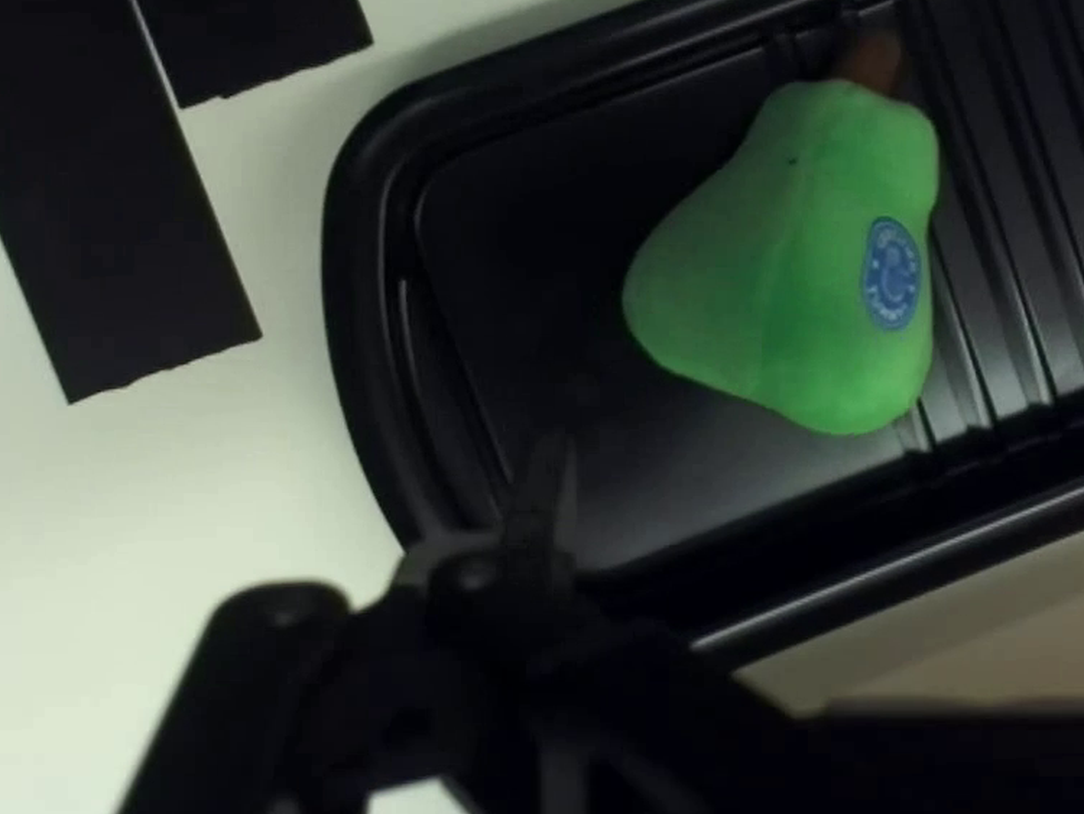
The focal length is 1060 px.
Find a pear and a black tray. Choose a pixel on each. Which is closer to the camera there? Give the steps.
Pear: at (784, 269), depth ≈ 21.1 cm
Black tray: at (1064, 180), depth ≈ 27.2 cm
Compare the depths: 21.1 < 27.2
Closer to the camera: pear
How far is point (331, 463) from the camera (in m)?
0.28
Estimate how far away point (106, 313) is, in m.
0.27
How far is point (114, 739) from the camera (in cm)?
27.8
